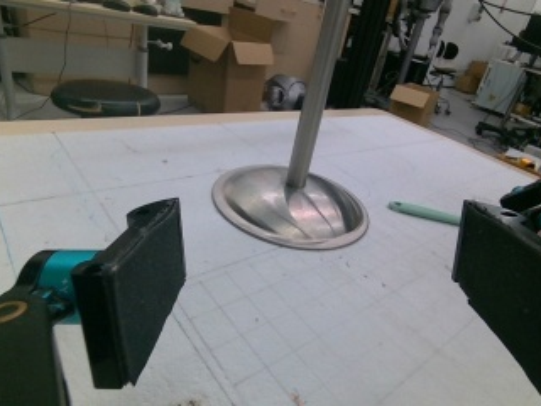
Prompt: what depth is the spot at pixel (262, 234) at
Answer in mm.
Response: 293

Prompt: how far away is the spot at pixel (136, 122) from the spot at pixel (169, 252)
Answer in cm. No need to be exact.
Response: 41

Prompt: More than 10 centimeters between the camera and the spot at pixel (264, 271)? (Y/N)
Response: Y

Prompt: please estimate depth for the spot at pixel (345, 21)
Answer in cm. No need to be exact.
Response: 27

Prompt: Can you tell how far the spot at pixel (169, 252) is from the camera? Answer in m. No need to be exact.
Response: 0.09

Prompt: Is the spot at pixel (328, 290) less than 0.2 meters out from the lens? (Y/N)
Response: N

